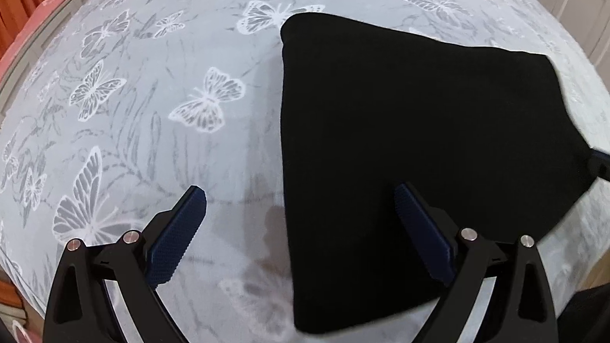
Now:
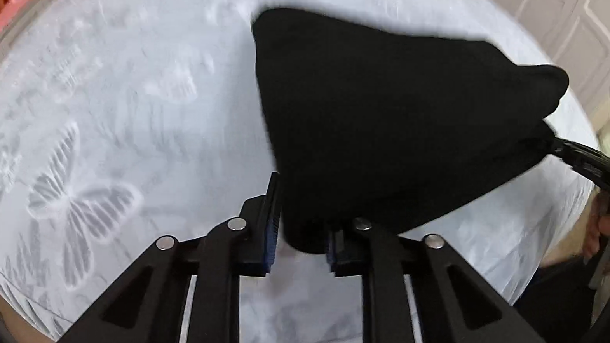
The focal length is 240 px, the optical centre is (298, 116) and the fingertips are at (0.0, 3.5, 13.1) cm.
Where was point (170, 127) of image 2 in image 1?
[195, 162]
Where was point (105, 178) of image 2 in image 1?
[127, 214]
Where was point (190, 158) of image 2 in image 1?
[215, 201]
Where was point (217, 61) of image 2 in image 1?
[247, 81]
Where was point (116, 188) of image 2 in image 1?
[138, 225]
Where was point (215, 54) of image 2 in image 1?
[245, 72]
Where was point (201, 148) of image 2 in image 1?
[227, 191]
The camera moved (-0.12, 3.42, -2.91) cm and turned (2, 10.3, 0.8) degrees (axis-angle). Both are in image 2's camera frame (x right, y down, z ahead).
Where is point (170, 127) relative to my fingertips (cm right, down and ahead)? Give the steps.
Match in image 1: (195, 162)
Lens distortion: large, but it has little effect on this depth
Corrected for the turn = (195, 162) rotated by (-2, -10.3, -0.8) degrees = (139, 178)
Shift in y = 178 - 127 = 51 px
Pixels from centre = 178 - 116 = 62 px
Depth = (focal length * move down - pixels from centre * move ahead) / shift = (240 * 3.42 - 62 * (-2.91)) / 51 = (820.8 - (-180.42)) / 51 = 1001.22 / 51 = 19.6 cm
Right of the camera ≈ -11.6 cm
Down from the camera ≈ 1.0 cm
Offset = (right, down, depth) - fingertips = (-11.6, 1.0, 19.6) - (0.0, 3.5, 13.1) = (-11.6, -2.5, 6.5) cm
Would the fingertips close on that exact spot? no
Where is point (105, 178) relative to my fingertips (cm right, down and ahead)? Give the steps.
Match in image 1: (127, 214)
Lens distortion: too large to triangulate
Depth by eye ≈ 14.7 cm
Right of the camera ≈ -16.1 cm
Down from the camera ≈ 5.2 cm
Offset = (right, down, depth) - fingertips = (-16.1, 5.2, 14.7) - (0.0, 3.5, 13.1) = (-16.1, 1.7, 1.6) cm
Would the fingertips close on that exact spot? no
